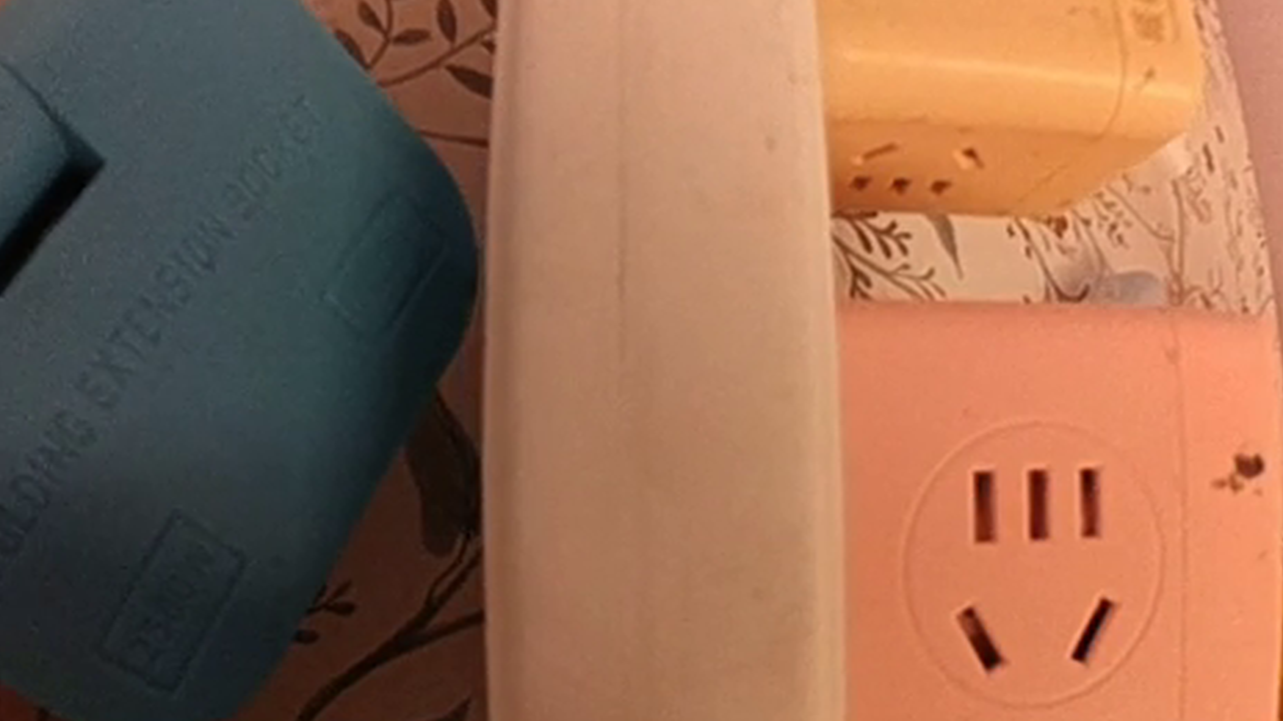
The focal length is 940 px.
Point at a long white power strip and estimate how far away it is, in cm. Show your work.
Position in the image: (665, 393)
Opposite edges: (488, 408), (836, 408)
Span in the image = 836 - 488 = 348 px
Actual span ≈ 2.9 cm
Distance from the camera = focal length * actual span / span in the image = 940 * 2.9 / 348 = 7.8 cm
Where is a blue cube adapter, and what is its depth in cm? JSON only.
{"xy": [136, 285], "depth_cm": 6.8}
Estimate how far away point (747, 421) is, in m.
0.076
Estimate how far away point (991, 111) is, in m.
0.109
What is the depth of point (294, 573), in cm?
8.0
